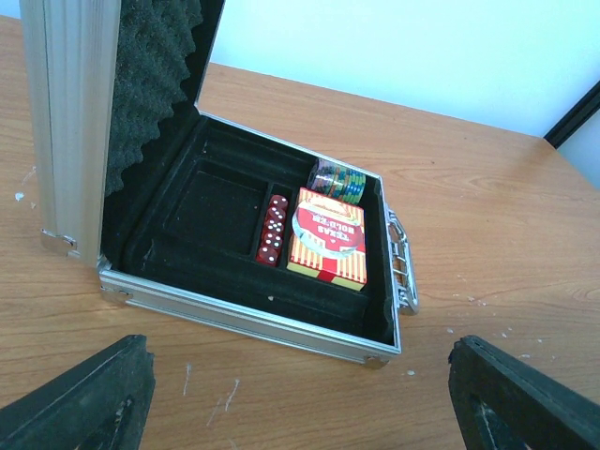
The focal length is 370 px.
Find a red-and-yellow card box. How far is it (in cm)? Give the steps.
Location: (328, 238)
Opposite edges: (293, 228), (365, 249)
Size in the image = √((365 − 293)² + (249 − 228)²) = 75 px
Actual size ≈ 6.7 cm
Depth = focal length × actual size / size in the image = 370 × 6.7 / 75 = 33.1 cm
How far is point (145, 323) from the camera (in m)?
0.243
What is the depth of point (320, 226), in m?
0.313
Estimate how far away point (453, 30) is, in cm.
57.9
